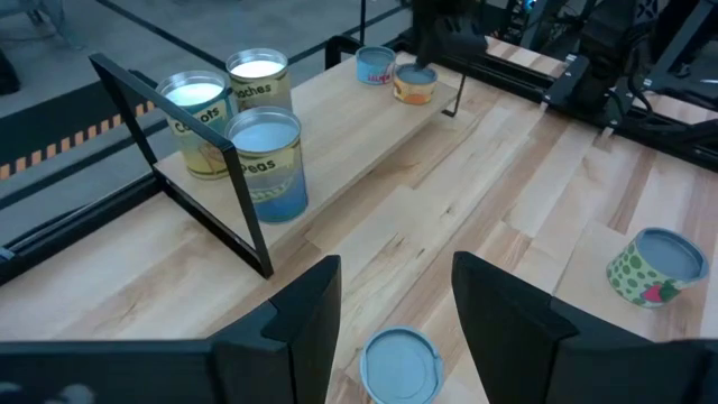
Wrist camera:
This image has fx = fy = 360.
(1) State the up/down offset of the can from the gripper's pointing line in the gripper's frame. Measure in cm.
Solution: Down: 16.1 centimeters.
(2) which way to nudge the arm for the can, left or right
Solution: Right.
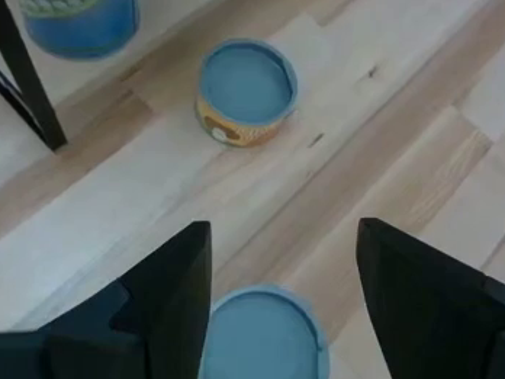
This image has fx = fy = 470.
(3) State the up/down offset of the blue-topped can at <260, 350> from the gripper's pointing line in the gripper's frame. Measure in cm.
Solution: Down: 10.5 centimeters.
